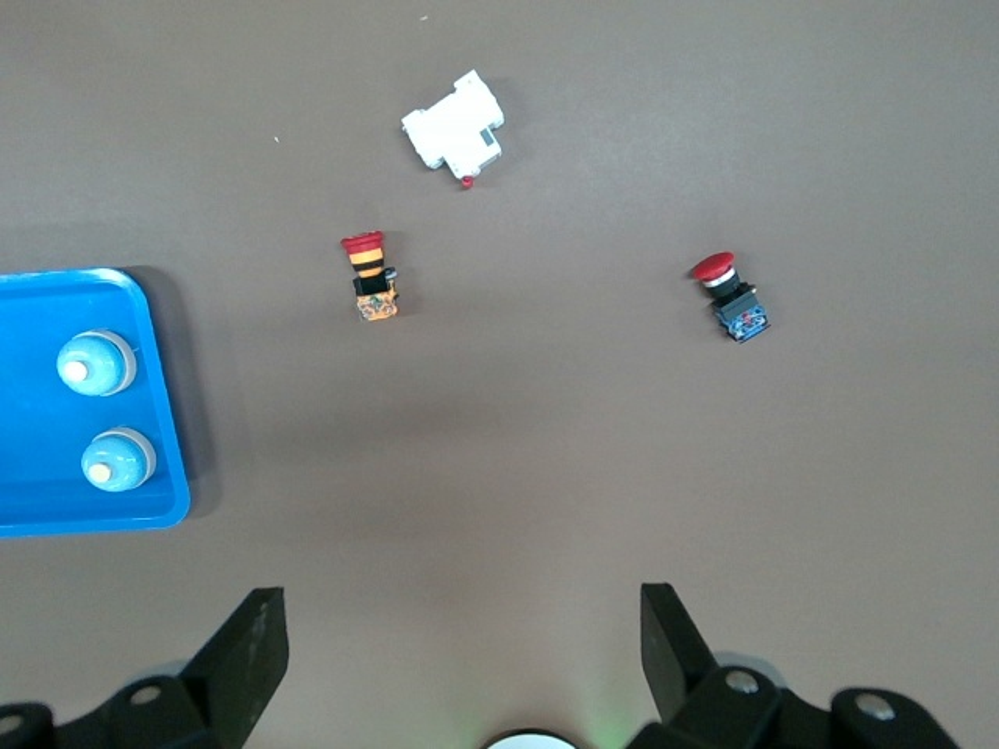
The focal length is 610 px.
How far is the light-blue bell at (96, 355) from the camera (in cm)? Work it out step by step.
Real span: about 6.0 cm
Edges: (96, 331), (96, 395)
Span in the image = 395 - 331 = 64 px
Distance = focal length * real span / span in the image = 610 * 6.0 / 64 = 57.2 cm
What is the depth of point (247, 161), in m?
0.545
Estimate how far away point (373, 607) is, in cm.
66.0
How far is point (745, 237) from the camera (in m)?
0.549
